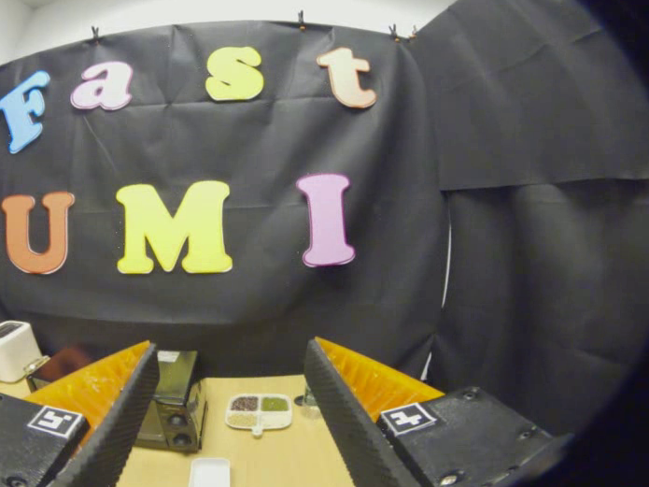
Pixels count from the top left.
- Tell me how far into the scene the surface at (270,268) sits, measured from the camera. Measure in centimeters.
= 85.7
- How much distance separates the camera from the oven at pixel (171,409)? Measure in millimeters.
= 395
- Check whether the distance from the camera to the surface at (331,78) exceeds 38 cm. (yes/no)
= yes
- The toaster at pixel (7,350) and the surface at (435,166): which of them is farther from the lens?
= surface at (435,166)
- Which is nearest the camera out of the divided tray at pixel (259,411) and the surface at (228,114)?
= divided tray at pixel (259,411)
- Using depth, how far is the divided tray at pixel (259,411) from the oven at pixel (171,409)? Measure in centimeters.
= 28.5
